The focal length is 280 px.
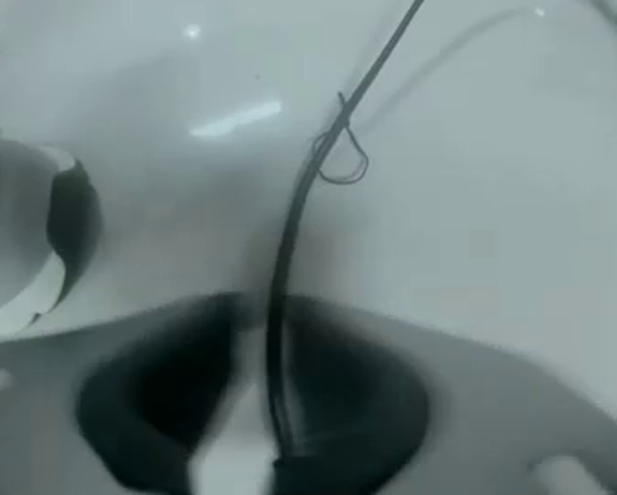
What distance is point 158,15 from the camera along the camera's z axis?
15.1cm

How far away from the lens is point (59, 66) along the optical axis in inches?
5.83

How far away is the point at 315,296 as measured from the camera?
0.175m

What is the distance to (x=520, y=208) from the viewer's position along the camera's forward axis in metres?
0.176

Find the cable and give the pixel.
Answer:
[398, 35]
